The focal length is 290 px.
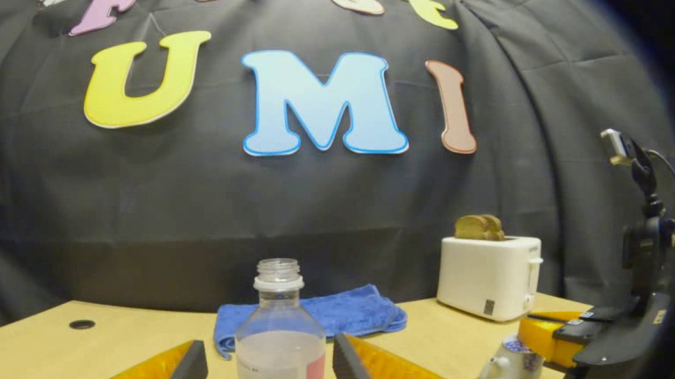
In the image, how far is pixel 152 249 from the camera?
1.539 ft

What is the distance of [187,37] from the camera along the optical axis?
0.54 meters

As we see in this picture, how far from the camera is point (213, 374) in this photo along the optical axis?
0.934 feet

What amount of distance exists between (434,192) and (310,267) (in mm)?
357

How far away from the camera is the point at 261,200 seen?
544 millimetres

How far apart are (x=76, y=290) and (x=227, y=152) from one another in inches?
20.56

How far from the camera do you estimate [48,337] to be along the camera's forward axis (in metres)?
0.23

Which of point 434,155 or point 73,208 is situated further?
point 434,155

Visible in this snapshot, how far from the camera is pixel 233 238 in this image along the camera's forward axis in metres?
0.52

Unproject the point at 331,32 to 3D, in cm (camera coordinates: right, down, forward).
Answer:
(1.7, -47.2, 64.6)

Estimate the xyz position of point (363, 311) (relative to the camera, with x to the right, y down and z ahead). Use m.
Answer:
(0.062, 0.262, 0.503)

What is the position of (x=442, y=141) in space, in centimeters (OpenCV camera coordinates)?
(27.8, -14.2, 69.4)

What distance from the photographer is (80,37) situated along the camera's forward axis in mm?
442

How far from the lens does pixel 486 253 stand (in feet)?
1.71

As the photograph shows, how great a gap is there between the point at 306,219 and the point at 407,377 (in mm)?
486

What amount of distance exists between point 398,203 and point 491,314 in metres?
0.34

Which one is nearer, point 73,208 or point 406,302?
point 73,208

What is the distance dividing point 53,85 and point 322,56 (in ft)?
2.36

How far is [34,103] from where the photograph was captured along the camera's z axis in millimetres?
386

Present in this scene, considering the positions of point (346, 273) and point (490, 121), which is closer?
point (346, 273)

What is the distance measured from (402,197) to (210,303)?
1.622 ft
